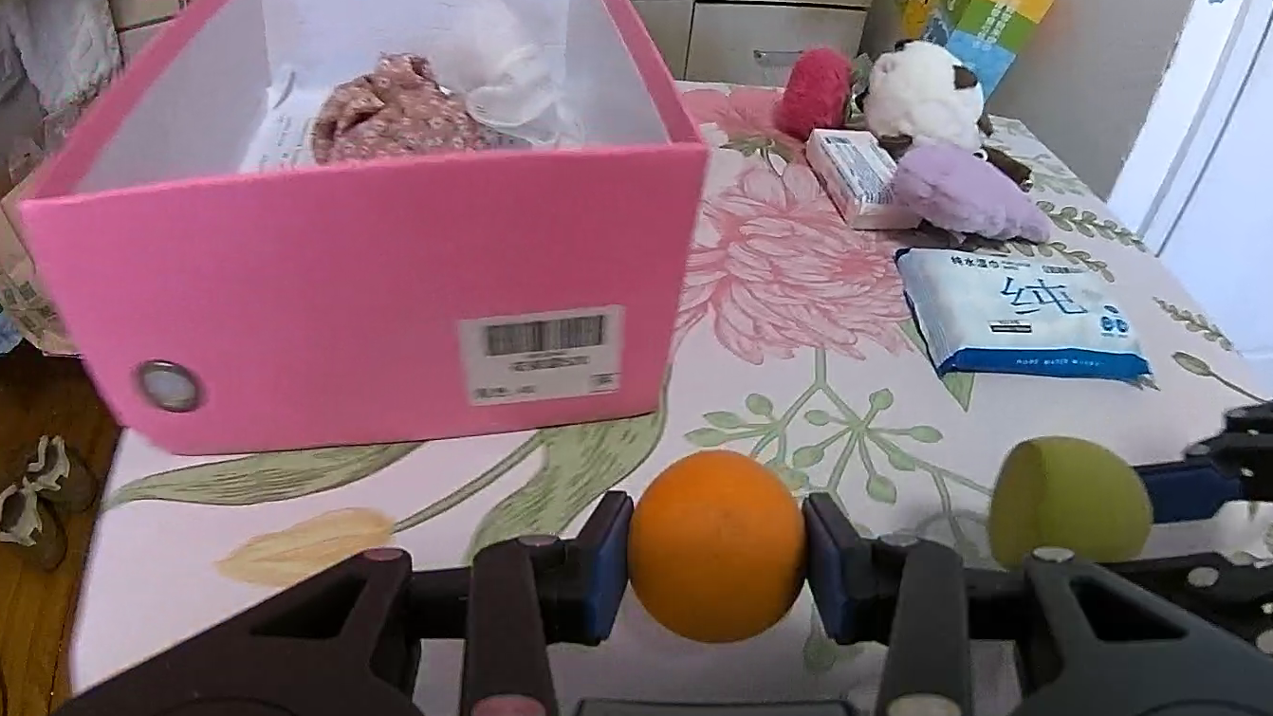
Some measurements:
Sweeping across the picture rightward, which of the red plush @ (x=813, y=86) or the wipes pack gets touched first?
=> the red plush
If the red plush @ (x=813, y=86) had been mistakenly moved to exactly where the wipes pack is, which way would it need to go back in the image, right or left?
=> left
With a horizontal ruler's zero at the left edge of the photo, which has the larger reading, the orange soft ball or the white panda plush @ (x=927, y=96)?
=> the white panda plush
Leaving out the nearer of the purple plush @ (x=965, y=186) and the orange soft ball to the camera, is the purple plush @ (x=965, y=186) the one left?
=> yes
